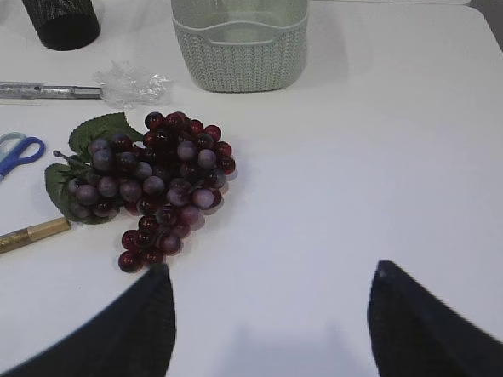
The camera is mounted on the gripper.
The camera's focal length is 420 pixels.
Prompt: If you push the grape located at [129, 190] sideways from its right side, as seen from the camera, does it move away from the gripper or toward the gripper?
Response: away from the gripper

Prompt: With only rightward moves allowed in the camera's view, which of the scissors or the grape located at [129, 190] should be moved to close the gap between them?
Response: the scissors

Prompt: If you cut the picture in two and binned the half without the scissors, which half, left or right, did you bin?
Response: right

